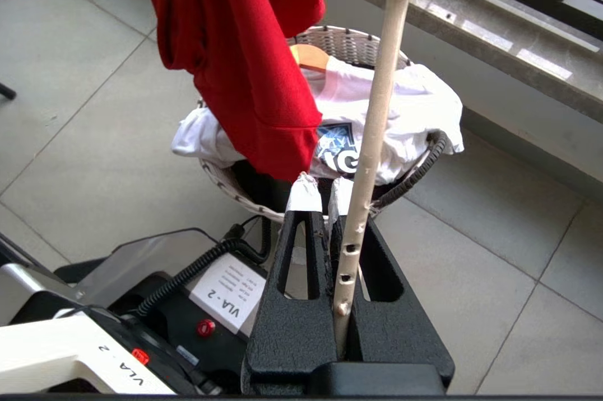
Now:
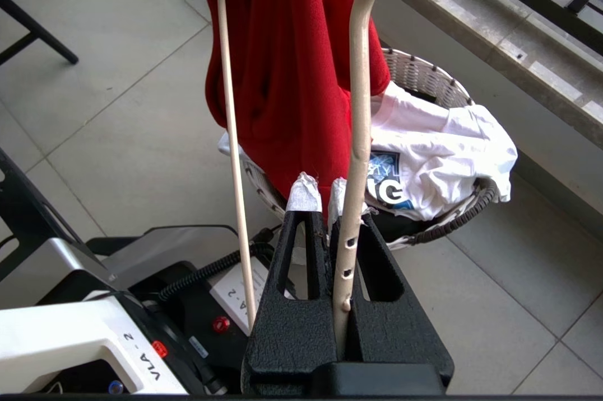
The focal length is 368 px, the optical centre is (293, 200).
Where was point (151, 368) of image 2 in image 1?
[132, 375]
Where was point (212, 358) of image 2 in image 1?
[203, 364]
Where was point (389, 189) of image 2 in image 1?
[347, 159]
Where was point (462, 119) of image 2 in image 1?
[404, 81]
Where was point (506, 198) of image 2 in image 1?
[459, 148]
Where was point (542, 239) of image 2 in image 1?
[505, 189]
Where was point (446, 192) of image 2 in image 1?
[402, 151]
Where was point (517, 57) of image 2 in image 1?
[446, 17]
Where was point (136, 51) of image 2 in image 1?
[76, 75]
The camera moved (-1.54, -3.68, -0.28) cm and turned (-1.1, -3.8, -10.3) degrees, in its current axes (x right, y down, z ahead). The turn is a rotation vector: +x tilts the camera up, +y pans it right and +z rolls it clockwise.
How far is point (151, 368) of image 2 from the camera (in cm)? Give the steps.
Match in image 1: (132, 375)
Lens distortion: small
Without the rotation = (132, 375) rotated by (1.1, 3.8, 10.3) degrees = (135, 333)
Parallax in y = 333 - 368 = -35 px
Pixels from centre = 333 - 200 = 133 px
Depth = (focal length * move down - pixels from centre * move ahead) / parallax = (368 * (-3.68) - 133 * (-0.28)) / (-35) = (-1354.24 - (-37.24)) / (-35) = -1317 / (-35) = 37.6 cm
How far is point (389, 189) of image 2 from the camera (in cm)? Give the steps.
Match in image 1: (347, 159)
Lens distortion: small
Without the rotation = (347, 159) rotated by (1.1, 3.8, 10.3) degrees = (379, 164)
Parallax in y = 164 - 189 = -25 px
Pixels from centre = 164 - 200 = -36 px
Depth = (focal length * move down - pixels from centre * move ahead) / parallax = (368 * (-3.68) - (-36) * (-0.28)) / (-25) = (-1354.24 - 10.08) / (-25) = -1364.32 / (-25) = 54.6 cm
